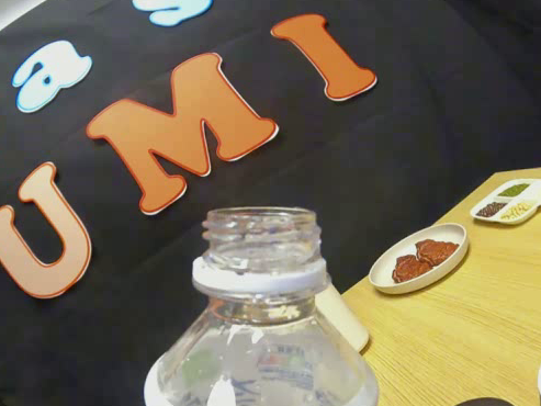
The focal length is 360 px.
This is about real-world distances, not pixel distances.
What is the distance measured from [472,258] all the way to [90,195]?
72.5 centimetres

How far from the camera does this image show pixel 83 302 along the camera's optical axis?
66.2 centimetres

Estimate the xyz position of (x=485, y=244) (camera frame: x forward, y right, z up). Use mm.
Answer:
(514, 352, -58)

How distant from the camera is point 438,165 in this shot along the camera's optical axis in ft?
2.587

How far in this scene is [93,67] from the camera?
0.727m

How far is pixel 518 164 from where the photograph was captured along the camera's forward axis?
0.821 m

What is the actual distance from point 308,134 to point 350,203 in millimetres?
189

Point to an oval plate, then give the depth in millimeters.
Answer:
[419, 258], 586 millimeters

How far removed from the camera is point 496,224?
0.555 m

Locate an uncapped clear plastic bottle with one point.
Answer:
[260,396]

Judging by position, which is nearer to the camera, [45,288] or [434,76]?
[45,288]

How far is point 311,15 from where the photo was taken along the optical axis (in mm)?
805

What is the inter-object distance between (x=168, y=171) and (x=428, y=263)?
527 mm

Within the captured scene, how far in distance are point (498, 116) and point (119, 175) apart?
0.965 metres

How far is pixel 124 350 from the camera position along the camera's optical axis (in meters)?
0.658

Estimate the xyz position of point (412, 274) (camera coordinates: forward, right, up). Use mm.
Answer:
(546, 233, -126)

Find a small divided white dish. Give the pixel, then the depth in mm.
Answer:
(514, 200), 575 mm

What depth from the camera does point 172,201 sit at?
2.313 feet

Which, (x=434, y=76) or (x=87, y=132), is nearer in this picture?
(x=87, y=132)

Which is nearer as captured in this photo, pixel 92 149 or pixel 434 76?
pixel 92 149
